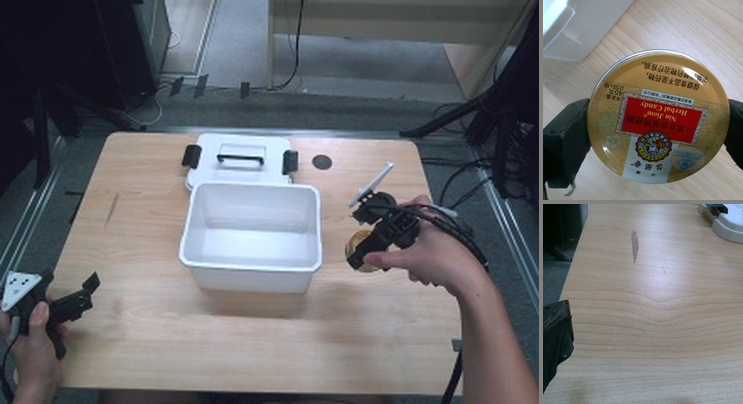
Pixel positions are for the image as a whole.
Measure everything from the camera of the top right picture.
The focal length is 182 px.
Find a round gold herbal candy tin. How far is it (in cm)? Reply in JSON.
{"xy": [658, 133], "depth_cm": 7.7}
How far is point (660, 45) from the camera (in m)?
0.220
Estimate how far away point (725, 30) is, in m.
0.218
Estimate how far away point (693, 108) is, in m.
0.074
